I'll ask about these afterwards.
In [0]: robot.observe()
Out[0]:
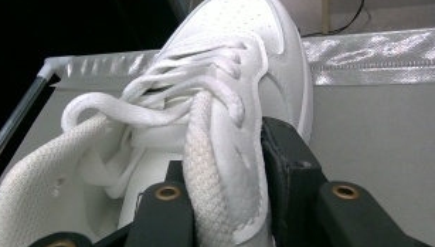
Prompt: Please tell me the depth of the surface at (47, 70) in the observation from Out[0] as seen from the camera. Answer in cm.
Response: 29.7 cm

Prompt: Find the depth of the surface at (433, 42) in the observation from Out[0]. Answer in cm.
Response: 19.0 cm

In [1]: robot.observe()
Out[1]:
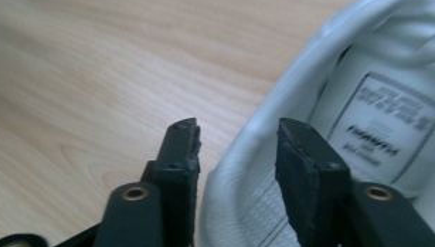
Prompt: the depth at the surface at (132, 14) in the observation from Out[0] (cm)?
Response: 117.3 cm

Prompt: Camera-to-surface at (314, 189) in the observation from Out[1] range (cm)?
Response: 7.4 cm

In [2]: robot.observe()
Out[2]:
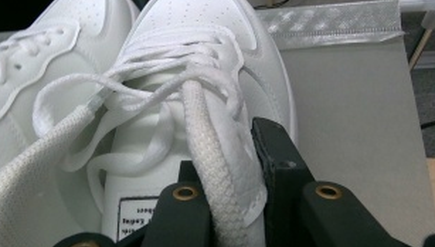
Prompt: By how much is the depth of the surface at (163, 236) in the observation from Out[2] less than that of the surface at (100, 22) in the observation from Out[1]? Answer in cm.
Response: 22.3 cm

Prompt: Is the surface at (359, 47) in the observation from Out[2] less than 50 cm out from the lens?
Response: Yes

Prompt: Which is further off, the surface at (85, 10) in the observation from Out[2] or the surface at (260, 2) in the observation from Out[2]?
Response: The surface at (260, 2) in the observation from Out[2]

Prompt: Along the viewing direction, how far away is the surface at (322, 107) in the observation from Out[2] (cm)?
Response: 20.9 cm

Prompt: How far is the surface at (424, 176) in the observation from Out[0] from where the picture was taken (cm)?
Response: 15.4 cm

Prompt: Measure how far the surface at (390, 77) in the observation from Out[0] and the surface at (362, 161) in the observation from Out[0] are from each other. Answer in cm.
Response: 6.1 cm

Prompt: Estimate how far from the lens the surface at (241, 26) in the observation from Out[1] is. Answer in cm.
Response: 24.6 cm

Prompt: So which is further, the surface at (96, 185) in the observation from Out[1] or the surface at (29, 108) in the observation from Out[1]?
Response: The surface at (29, 108) in the observation from Out[1]

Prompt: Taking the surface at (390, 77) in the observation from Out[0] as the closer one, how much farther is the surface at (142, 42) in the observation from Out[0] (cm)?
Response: 107.0 cm

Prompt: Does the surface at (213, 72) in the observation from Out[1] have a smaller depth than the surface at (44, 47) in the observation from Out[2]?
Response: No

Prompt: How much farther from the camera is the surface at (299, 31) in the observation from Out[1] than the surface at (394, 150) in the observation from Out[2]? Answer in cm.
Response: 5.0 cm

